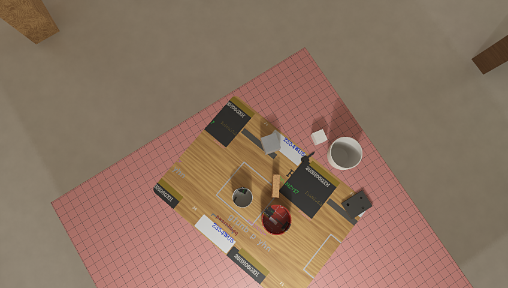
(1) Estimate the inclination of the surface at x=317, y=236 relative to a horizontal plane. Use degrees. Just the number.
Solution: 0
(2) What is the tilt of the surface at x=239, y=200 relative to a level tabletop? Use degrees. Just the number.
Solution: 0
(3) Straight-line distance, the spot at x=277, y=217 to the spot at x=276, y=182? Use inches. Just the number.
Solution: 4.3
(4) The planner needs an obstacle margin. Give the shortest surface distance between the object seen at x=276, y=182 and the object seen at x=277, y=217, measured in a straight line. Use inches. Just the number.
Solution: 0.8
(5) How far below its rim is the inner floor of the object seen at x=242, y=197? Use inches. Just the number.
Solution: 1.9
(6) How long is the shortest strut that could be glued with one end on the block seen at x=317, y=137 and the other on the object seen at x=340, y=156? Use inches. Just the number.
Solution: 0.8
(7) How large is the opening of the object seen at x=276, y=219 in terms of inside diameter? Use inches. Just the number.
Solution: 3.1
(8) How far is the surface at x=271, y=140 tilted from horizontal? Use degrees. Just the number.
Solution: 0
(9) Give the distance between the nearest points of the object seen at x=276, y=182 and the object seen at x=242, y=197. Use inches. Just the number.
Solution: 2.2
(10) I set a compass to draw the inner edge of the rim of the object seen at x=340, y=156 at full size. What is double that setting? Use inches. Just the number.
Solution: 3.4
